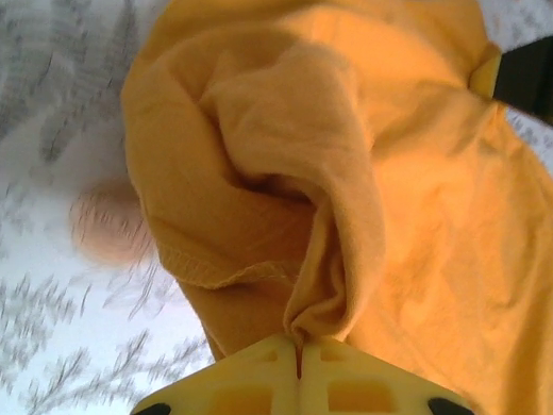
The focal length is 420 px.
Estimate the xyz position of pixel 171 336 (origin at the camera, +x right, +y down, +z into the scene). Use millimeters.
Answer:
(-49, 61, 197)

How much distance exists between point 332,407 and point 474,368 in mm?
303

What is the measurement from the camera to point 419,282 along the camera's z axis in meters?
0.289

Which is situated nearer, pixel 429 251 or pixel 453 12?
pixel 429 251

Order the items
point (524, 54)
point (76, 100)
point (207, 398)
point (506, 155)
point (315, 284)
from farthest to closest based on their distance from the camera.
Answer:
point (506, 155) → point (524, 54) → point (76, 100) → point (315, 284) → point (207, 398)

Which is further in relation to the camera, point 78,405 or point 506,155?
point 506,155

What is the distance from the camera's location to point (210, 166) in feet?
0.429

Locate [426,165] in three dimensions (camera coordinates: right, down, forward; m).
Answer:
(0.106, -0.030, 0.287)

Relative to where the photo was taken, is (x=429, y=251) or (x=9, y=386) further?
(x=429, y=251)

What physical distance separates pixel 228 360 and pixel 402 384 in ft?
0.105

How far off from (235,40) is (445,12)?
242mm

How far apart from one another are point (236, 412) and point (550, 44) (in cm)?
32.9

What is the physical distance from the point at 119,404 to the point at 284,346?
13.1 cm

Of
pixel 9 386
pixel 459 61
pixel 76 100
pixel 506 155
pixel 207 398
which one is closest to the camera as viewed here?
pixel 207 398

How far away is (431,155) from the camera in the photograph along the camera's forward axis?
0.289 meters

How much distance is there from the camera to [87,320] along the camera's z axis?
6.98 inches

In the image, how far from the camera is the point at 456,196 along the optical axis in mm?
316

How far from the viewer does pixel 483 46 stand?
34.5cm

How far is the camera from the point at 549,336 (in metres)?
0.360

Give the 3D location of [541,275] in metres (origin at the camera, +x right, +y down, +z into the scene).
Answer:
(0.252, 0.064, 0.383)

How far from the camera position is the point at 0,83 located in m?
0.170

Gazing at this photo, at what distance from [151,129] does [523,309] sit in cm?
36.7

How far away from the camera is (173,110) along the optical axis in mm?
142
